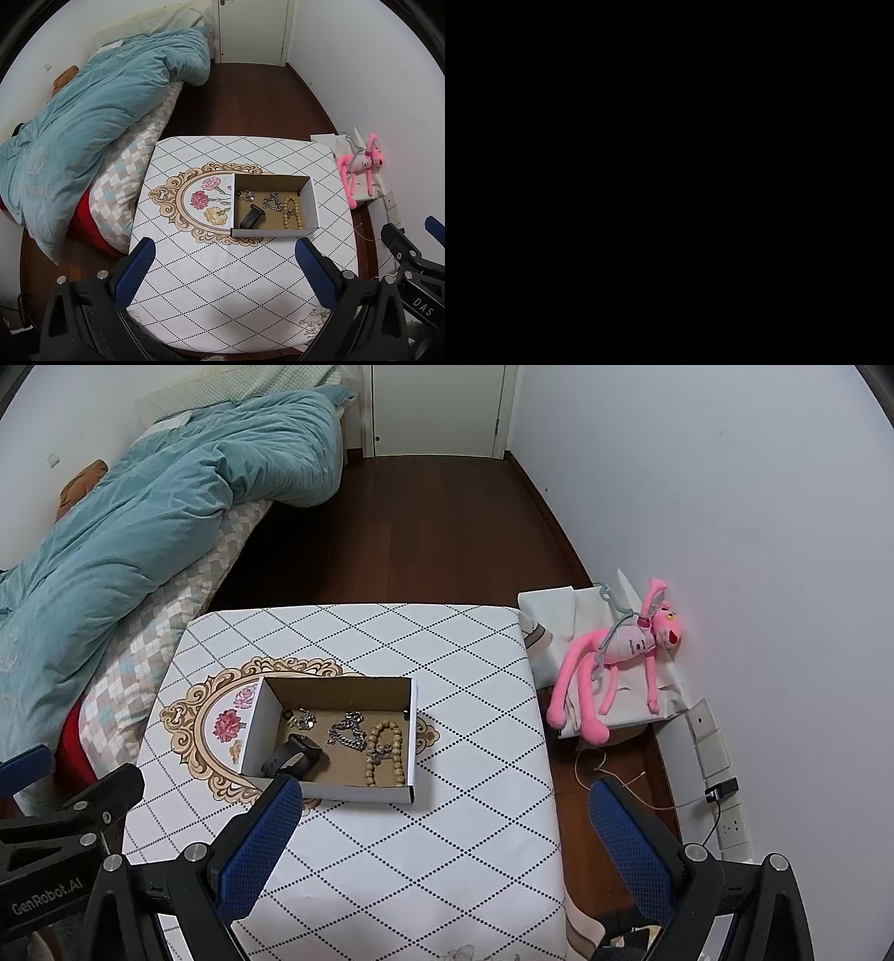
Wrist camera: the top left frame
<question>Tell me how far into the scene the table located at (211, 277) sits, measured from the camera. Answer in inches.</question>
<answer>Close to 12.6 inches.</answer>
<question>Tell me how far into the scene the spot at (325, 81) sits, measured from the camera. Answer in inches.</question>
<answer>Close to 40.4 inches.</answer>
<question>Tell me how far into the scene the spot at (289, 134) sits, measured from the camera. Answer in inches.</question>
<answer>Close to 44.5 inches.</answer>
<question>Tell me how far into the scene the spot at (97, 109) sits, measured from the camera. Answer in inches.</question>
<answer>Close to 13.5 inches.</answer>
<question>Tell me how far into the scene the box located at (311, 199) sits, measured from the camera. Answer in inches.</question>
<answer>Close to 13.2 inches.</answer>
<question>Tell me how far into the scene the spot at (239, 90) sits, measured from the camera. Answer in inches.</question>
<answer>Close to 55.5 inches.</answer>
